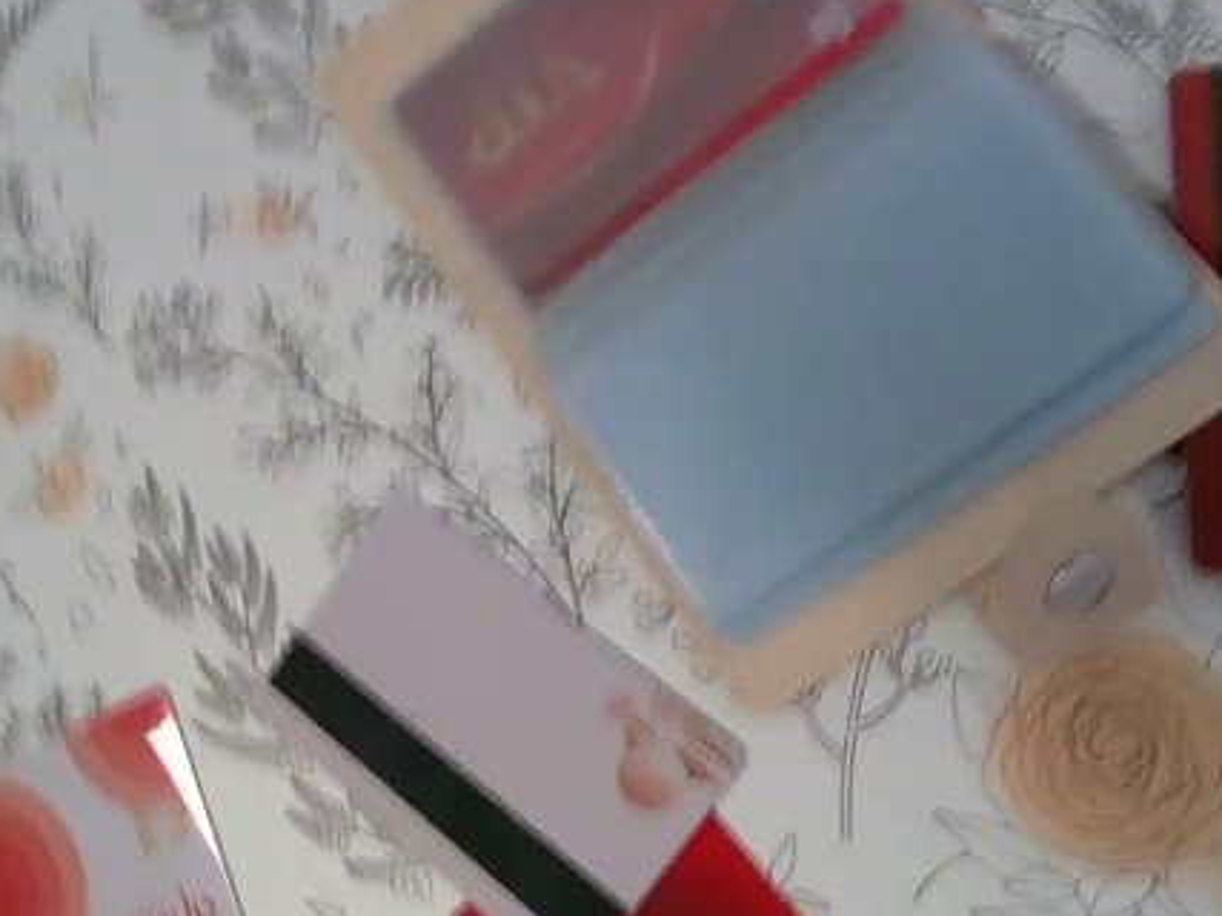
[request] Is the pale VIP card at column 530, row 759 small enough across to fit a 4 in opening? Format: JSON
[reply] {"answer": true}
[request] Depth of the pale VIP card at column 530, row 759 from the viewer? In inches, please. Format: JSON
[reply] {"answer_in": 9.1}
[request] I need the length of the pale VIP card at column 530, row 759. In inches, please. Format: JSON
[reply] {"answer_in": 3.3}
